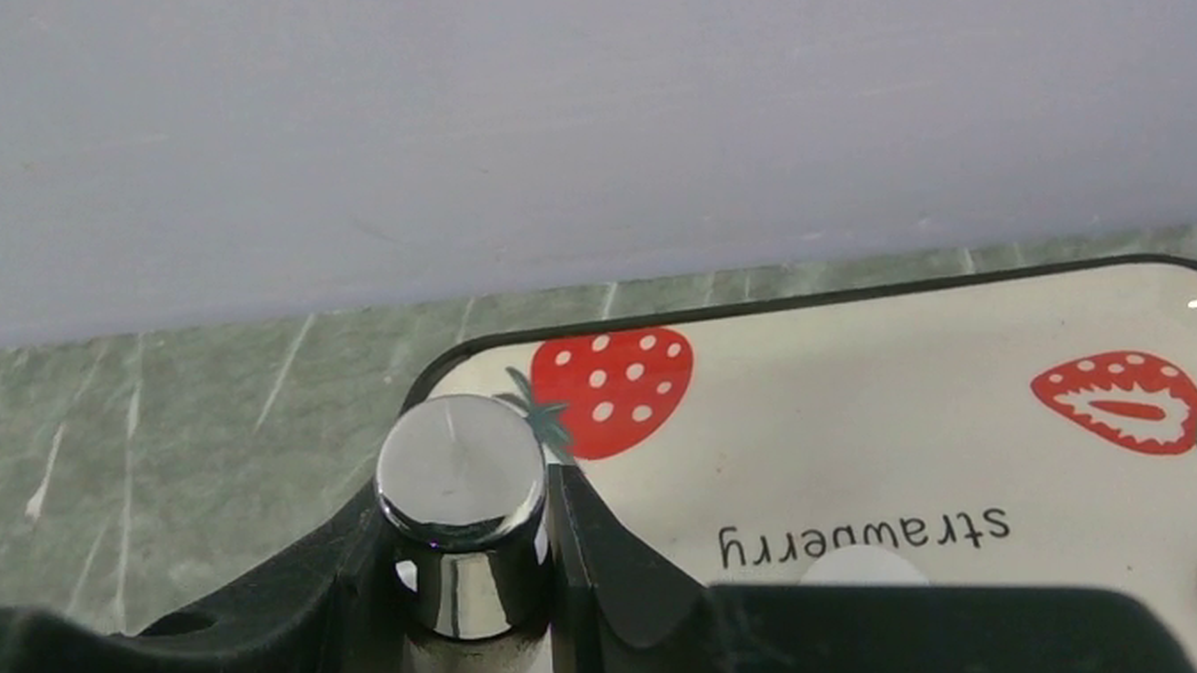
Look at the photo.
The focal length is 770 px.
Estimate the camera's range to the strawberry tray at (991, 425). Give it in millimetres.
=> 306 mm
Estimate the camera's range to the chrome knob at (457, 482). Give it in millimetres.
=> 101 mm
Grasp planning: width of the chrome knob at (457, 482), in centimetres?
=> 2.0 cm
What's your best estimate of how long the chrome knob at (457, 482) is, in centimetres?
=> 3.5 cm
